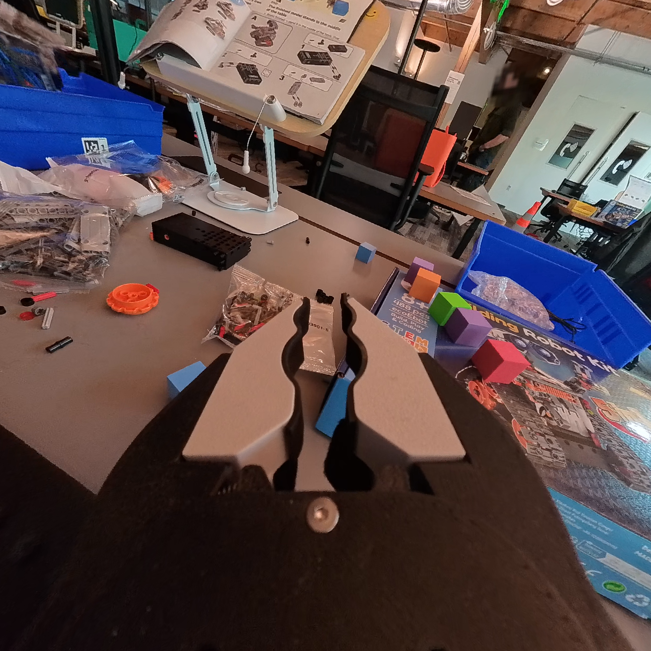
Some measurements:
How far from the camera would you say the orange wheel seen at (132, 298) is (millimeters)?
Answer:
254 millimeters
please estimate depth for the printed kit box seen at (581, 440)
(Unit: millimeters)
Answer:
200 millimeters
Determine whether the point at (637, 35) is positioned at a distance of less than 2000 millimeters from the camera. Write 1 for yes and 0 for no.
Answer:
0
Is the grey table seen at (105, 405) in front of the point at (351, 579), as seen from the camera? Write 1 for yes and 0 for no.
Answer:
0
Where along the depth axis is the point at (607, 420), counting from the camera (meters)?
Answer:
0.227 meters
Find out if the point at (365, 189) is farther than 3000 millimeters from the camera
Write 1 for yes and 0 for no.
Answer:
0
